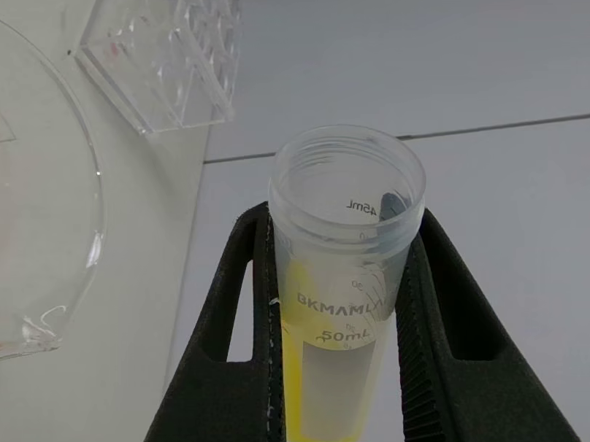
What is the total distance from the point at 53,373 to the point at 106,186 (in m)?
0.121

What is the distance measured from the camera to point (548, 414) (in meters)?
0.072

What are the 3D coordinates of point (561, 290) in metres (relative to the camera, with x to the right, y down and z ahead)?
(0.184, 0.048, 0.326)

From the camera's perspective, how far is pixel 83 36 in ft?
0.991

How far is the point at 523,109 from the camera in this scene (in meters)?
0.404

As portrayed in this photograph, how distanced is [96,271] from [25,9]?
6.04 inches

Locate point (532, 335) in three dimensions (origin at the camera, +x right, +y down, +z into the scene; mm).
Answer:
(159, 77, 315)

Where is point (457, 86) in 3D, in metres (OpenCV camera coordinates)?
(0.146, -0.121, 0.431)

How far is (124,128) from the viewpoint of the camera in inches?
13.49

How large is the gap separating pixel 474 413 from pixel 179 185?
0.372 meters

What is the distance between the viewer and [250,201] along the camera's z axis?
1.384ft

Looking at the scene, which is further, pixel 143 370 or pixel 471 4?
pixel 471 4

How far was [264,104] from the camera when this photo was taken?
18.73 inches

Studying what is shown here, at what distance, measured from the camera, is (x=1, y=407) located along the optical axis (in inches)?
8.71

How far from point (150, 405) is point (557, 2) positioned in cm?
50.0

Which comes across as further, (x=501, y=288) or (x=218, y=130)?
(x=218, y=130)

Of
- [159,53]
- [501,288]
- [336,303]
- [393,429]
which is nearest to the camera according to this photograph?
[336,303]

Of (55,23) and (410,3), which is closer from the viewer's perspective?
(55,23)

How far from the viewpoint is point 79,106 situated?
0.282 meters

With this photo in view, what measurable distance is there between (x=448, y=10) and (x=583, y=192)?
0.234 m

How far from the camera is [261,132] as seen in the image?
0.458 metres

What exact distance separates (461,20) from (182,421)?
49.0cm

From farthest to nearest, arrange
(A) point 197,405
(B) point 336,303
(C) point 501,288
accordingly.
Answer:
(C) point 501,288
(B) point 336,303
(A) point 197,405
